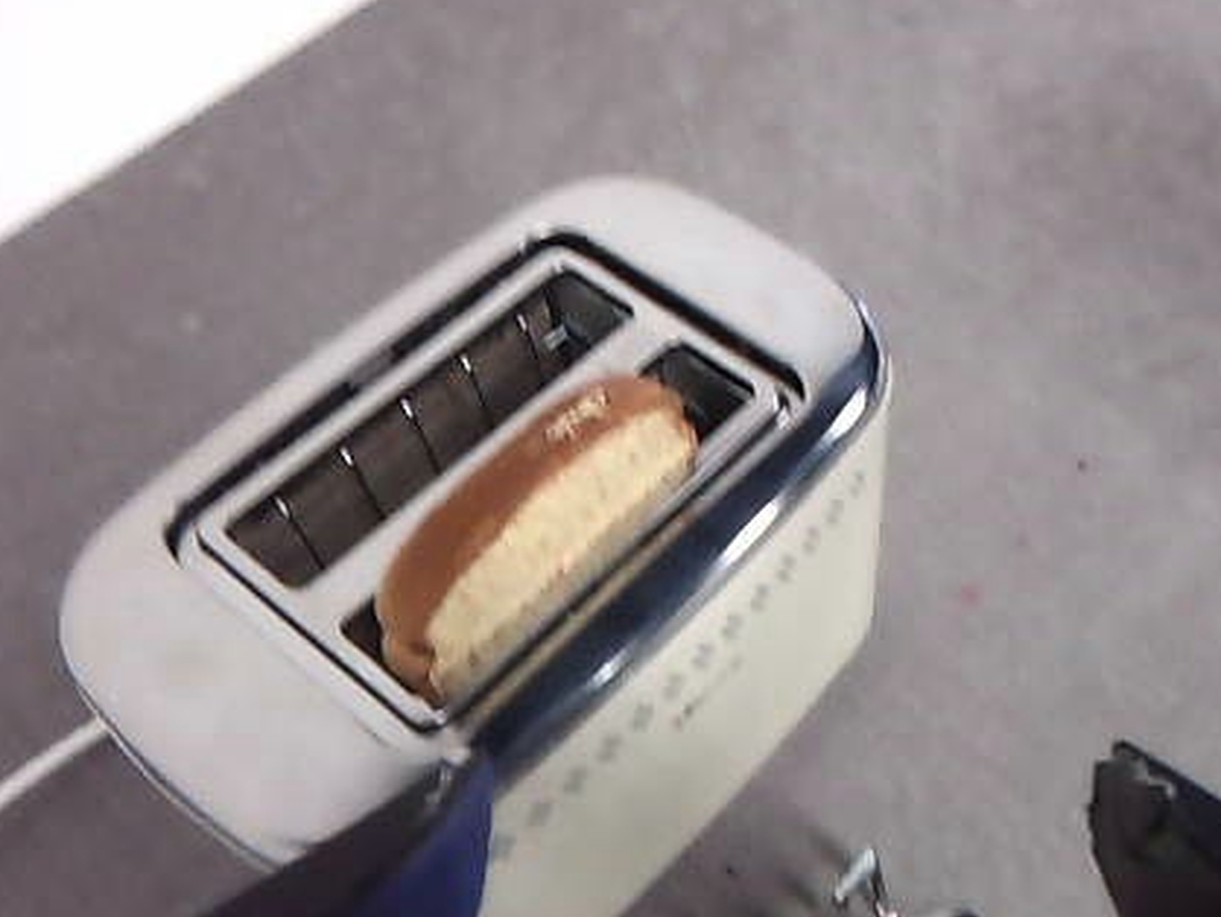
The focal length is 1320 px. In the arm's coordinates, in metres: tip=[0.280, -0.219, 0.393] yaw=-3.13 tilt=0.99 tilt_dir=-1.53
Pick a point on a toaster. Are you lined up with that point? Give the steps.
Toaster: pixel (220, 626)
Going straight down, the gripper lands: below the image
Gap right in the image ≈ -0.172 m
Gap up in the image ≈ 0.143 m
Image right, in the arm's axes = (cos(yaw), sin(yaw)) = (cos(-3.13), sin(-3.13)) = (-1.000, -0.012)
Image up, in the arm's axes = (-sin(yaw), cos(yaw)) = (0.012, -1.000)
Move = gap right · image right + gap up · image up = -0.172 · (-1.000, -0.012) + 0.143 · (0.012, -1.000) = (0.174, -0.141) m
Target = tip + move = (0.280, -0.219) + (0.174, -0.141) = (0.454, -0.360) m
Distance to move = √(0.174² + (-0.141)²) = 0.224 m
Lined up (within 0.02 m)? 0.224 ≥ 0.02, so no
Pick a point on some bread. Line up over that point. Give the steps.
Bread: pixel (571, 492)
Going straight down, the gripper lands: below the image
Gap right in the image ≈ -0.068 m
Gap up in the image ≈ 0.161 m
Image right, in the arm's axes = (cos(yaw), sin(yaw)) = (cos(-3.13), sin(-3.13)) = (-1.000, -0.012)
Image up, in the arm's axes = (-sin(yaw), cos(yaw)) = (0.012, -1.000)
Move = gap right · image right + gap up · image up = -0.068 · (-1.000, -0.012) + 0.161 · (0.012, -1.000) = (0.070, -0.160) m
Target = tip + move = (0.280, -0.219) + (0.070, -0.160) = (0.350, -0.379) m
Distance to move = √(0.070² + (-0.160)²) = 0.175 m
Lined up to begin with (within 0.02 m)? 0.175 ≥ 0.02, so no
